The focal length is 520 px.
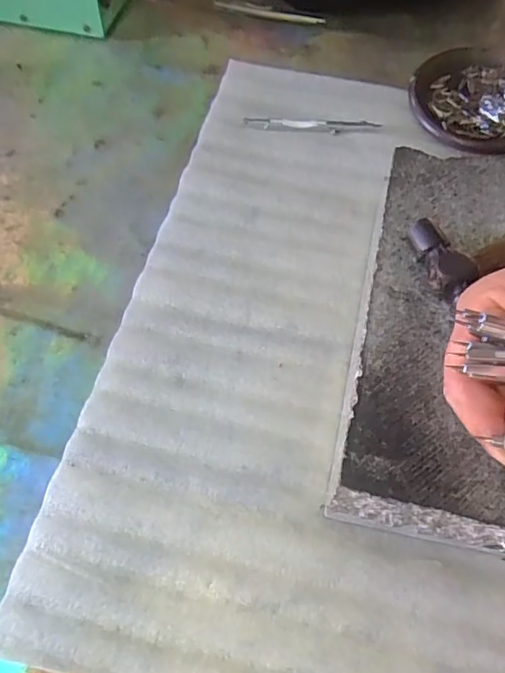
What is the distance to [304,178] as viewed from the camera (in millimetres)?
411

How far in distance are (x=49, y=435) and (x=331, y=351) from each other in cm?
18.7

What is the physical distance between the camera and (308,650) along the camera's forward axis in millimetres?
261

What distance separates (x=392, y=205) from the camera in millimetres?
321

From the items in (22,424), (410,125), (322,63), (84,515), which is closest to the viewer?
(84,515)

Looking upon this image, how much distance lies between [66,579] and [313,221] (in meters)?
0.286

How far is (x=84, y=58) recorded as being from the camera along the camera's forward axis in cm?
49.1

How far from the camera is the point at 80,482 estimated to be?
1.014 feet

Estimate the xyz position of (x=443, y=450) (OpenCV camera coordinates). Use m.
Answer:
(0.097, 0.058, 0.250)

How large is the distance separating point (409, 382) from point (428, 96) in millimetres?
279

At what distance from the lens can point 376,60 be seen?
46.9 cm

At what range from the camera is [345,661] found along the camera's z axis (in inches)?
10.16

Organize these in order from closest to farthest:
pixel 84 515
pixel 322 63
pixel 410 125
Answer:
pixel 84 515 → pixel 410 125 → pixel 322 63

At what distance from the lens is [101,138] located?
444 mm

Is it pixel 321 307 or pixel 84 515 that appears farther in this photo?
pixel 321 307

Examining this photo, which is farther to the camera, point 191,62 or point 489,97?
point 191,62

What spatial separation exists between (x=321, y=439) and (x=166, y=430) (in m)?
0.096

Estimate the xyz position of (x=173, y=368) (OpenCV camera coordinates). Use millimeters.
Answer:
(-51, 22, 339)

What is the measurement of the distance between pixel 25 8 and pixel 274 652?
21.86 inches

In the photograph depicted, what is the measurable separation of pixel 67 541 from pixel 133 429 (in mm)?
72

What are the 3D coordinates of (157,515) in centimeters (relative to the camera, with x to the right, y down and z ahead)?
(-5.4, 10.5, 29.7)

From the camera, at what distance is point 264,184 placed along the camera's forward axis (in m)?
0.407

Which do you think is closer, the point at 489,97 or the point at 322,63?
the point at 489,97
